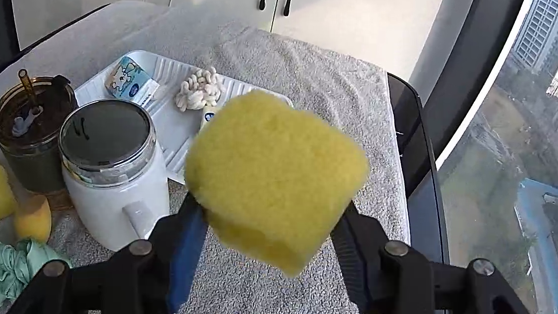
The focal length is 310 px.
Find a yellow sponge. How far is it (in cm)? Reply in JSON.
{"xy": [272, 175], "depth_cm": 10.0}
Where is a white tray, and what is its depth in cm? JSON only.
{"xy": [175, 127], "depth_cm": 37.9}
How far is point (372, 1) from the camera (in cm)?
64.9
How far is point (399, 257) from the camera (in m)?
0.07
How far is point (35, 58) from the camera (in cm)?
43.7
